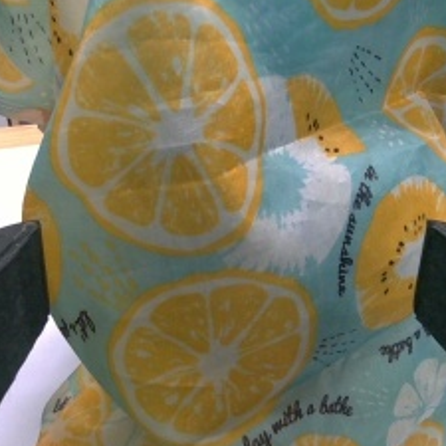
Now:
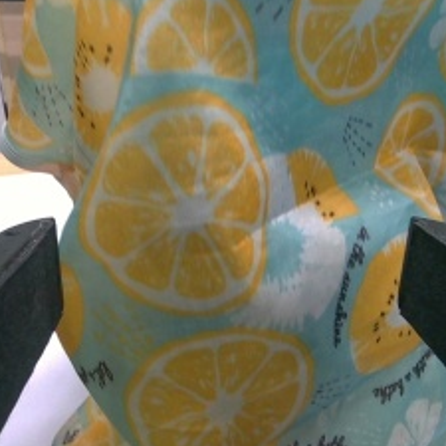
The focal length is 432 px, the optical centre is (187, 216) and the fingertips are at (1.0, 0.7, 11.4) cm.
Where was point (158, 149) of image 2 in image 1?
[137, 52]
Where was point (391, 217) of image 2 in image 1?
[401, 157]
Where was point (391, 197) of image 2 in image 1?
[401, 137]
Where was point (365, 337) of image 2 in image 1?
[372, 288]
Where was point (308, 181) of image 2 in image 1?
[310, 113]
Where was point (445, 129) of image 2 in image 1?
out of view
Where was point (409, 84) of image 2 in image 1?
[423, 13]
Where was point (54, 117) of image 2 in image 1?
[32, 53]
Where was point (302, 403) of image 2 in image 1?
[303, 358]
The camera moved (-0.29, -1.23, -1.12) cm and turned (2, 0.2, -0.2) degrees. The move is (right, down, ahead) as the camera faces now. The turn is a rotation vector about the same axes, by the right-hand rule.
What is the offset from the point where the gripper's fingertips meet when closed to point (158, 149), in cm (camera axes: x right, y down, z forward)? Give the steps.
In image 1: (137, 52)
Lens distortion: small
With the camera's turn undone = (137, 52) rotated by (-2, -0.2, 0.2) degrees = (137, 69)
Shift in y = 69 - 149 = -80 px
Pixels from centre = 69 - 216 = -147 px
Depth = (focal length * move down - pixels from centre * move ahead) / shift = (432 * (-1.23) - (-147) * (-1.12)) / (-80) = (-531.36 - 164.64) / (-80) = -696 / (-80) = 8.7 cm
Right of the camera = (x - centre x) * depth / focal length = (158 - 187) * 8.7 / 432 = -0.6 cm
Down from the camera = (y - centre y) * depth / focal length = (149 - 216) * 8.7 / 432 = -1.3 cm
From the fingertips = (right, down, depth) - fingertips = (-0.6, -1.3, 8.7) - (1.0, 0.7, 11.4) = (-1.6, -2.0, -2.7) cm
Between the fingers? no
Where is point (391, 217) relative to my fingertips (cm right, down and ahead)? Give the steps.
In image 1: (401, 157)
Lens distortion: small
With the camera's turn undone = (401, 157) rotated by (-2, -0.2, 0.2) degrees = (398, 173)
Shift in y = 173 - 217 = -44 px
Pixels from centre = 173 - 216 = -43 px
Depth = (focal length * move down - pixels from centre * move ahead) / shift = (432 * (-1.23) - (-43) * (-1.12)) / (-44) = (-531.36 - 48.16) / (-44) = -579.52 / (-44) = 13.2 cm
Right of the camera = (x - centre x) * depth / focal length = (391 - 187) * 13.2 / 432 = 6.2 cm
Down from the camera = (y - centre y) * depth / focal length = (217 - 216) * 13.2 / 432 = 0.0 cm
From the fingertips = (right, down, depth) - fingertips = (6.2, 0.0, 13.2) - (1.0, 0.7, 11.4) = (5.2, -0.7, 1.8) cm
Between the fingers? no
